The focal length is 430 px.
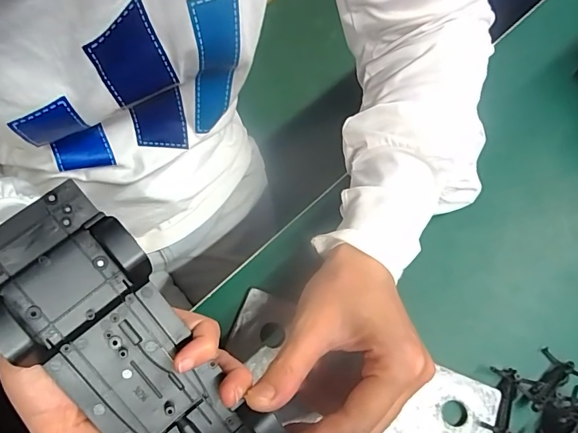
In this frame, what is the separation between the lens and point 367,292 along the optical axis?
0.259m

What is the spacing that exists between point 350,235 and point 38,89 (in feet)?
0.678

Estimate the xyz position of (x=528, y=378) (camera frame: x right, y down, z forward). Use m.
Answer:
(0.174, 0.121, 0.328)

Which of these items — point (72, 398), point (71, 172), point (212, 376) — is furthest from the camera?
point (71, 172)

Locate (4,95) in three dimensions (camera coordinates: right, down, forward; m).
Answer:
(-0.160, -0.067, 0.232)

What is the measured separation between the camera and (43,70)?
23.6cm

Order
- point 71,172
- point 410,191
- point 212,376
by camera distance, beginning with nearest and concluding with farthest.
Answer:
point 212,376 < point 410,191 < point 71,172

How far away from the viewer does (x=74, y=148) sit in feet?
1.120

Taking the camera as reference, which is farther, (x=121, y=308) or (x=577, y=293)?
(x=577, y=293)

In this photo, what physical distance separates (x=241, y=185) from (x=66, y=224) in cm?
29.6

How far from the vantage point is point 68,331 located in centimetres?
20.1

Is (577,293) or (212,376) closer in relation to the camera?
(212,376)

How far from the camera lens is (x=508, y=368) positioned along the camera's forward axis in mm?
330

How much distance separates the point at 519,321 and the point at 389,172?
16.1 cm

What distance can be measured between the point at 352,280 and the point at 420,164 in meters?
0.106

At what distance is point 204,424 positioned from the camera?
223 millimetres

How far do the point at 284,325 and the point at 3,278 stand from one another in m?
0.188

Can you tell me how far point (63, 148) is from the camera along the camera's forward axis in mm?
337

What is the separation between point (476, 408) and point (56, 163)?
0.370 meters

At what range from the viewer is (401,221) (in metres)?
0.307

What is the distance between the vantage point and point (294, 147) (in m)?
1.366

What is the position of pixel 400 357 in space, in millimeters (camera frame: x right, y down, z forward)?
(58, 75, 229)
